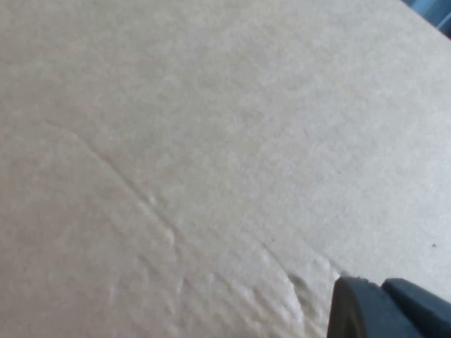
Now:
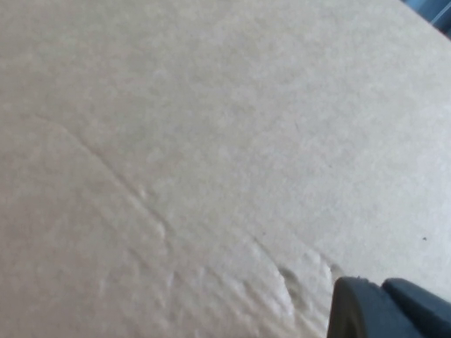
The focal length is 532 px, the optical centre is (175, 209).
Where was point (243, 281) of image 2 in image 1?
[252, 287]
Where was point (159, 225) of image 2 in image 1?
[168, 231]
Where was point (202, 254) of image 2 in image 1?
[211, 260]
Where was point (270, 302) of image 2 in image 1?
[280, 309]
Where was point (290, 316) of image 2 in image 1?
[300, 323]
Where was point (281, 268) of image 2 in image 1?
[290, 274]
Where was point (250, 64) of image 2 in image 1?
[259, 71]
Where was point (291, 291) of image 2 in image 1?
[301, 297]
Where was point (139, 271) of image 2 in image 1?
[148, 277]
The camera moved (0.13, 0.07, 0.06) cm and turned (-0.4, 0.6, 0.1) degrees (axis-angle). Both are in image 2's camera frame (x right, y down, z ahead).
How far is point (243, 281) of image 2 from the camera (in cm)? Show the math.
Match in image 1: (252, 287)
Lens distortion: small
With the camera's turn undone = (252, 287) rotated by (0.4, -0.6, -0.1) degrees = (246, 283)
Parallax in x = 246 − 243 = 3 px, too small to triangulate
Estimated depth ≈ 16.3 cm
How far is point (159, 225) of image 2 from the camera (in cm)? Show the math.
Match in image 1: (168, 231)
Lens distortion: small
With the camera's turn undone = (168, 231) rotated by (0.4, -0.6, -0.1) degrees = (162, 227)
Parallax in x = 162 − 159 = 3 px, too small to triangulate
Estimated depth ≈ 16.7 cm
